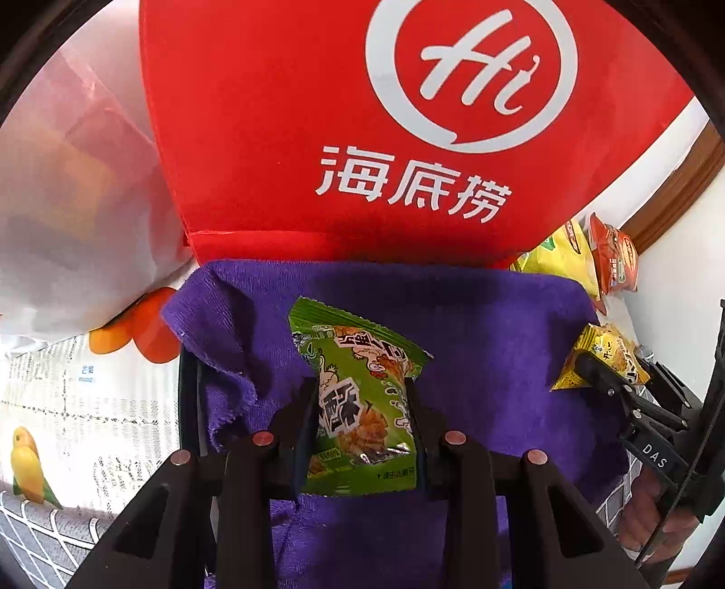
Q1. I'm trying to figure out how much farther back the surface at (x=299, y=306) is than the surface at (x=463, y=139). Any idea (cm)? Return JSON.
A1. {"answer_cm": 3.7}

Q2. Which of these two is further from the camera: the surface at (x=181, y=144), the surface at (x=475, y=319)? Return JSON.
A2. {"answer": "surface at (x=475, y=319)"}

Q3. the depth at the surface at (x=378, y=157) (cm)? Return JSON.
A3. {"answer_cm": 9.8}

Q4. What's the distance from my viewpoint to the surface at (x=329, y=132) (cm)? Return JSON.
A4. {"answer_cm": 8.5}

